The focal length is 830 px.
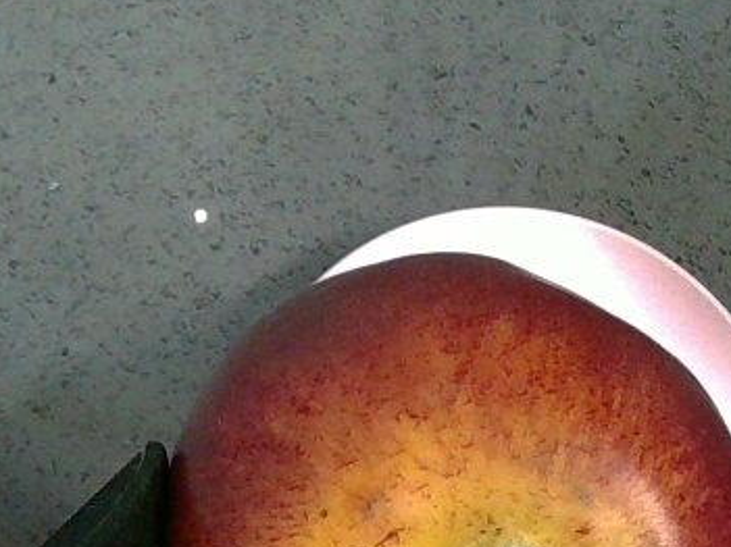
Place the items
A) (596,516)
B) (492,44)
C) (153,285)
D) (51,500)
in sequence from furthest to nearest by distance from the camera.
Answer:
(492,44) > (153,285) > (51,500) > (596,516)

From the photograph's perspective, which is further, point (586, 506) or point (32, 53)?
point (32, 53)

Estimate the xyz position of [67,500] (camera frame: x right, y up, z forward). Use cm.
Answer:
(-8.1, -6.2, 22.5)

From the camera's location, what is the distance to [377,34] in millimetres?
285

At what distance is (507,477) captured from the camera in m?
0.079

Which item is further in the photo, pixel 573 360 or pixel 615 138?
pixel 615 138

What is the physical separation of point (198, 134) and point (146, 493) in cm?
20.1

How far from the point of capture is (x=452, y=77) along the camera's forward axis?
0.275 m

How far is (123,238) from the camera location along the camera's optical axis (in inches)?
10.21

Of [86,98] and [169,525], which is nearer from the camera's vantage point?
[169,525]

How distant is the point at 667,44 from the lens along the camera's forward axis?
0.274 metres

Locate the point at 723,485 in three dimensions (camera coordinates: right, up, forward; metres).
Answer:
(0.036, -0.022, 0.083)

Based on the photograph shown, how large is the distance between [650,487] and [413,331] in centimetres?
2.8

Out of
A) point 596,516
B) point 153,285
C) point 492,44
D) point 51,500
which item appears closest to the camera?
point 596,516

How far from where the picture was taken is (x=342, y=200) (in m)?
0.259

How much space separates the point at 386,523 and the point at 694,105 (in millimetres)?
226

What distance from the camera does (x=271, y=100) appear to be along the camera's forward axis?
277 mm

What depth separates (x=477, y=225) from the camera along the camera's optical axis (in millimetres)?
205

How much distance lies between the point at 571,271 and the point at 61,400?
147mm

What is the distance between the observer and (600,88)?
269 mm

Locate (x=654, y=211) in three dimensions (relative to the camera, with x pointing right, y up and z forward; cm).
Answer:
(8.7, 1.9, 24.9)

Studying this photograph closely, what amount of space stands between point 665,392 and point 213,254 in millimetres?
187

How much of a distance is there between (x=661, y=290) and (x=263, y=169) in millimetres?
129
